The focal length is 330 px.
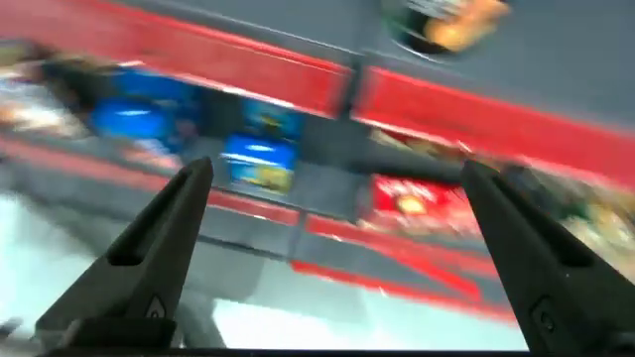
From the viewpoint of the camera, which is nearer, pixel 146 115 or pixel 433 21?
pixel 433 21

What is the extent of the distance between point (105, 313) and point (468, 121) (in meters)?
0.227

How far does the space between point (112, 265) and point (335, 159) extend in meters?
0.537

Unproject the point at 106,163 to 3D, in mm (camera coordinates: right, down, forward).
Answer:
(-358, -25, 550)

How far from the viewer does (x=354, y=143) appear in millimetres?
615

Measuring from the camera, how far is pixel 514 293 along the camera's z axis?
3.60 inches

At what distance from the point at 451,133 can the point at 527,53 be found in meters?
0.073

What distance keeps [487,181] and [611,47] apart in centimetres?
22.1

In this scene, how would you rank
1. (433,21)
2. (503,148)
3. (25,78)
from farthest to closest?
(25,78), (503,148), (433,21)

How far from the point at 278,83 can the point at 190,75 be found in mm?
63

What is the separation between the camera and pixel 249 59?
21.0 cm

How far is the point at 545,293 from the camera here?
7.8 centimetres

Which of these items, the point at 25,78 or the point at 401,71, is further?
the point at 25,78

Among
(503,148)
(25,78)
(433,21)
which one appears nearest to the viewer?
(433,21)

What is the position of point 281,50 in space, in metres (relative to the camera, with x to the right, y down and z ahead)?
(-0.022, -0.081, 0.206)

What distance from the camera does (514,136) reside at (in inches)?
8.94

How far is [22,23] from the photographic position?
214 mm

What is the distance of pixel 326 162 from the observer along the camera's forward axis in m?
0.599

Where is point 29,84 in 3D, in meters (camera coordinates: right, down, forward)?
(-0.394, -0.128, 0.441)

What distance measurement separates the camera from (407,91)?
0.213m

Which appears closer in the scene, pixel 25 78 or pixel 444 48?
pixel 444 48

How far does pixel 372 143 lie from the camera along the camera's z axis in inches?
24.34

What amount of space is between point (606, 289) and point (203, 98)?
1.858ft
